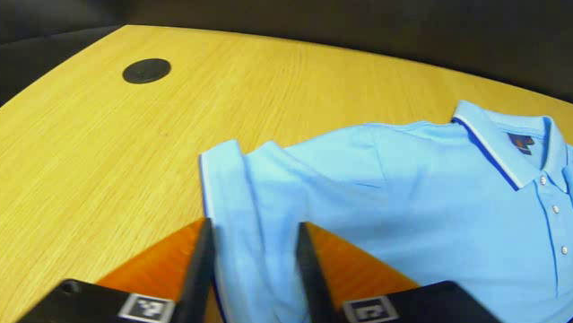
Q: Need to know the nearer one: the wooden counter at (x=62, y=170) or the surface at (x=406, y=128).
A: The wooden counter at (x=62, y=170) is closer.
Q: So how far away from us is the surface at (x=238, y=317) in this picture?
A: Somewhere near 4.4 inches.
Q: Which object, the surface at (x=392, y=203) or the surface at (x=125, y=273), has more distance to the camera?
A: The more distant is the surface at (x=392, y=203).
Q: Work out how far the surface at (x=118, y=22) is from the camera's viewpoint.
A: 11.8 inches.
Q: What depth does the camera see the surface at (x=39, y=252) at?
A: Looks like 4.4 inches.
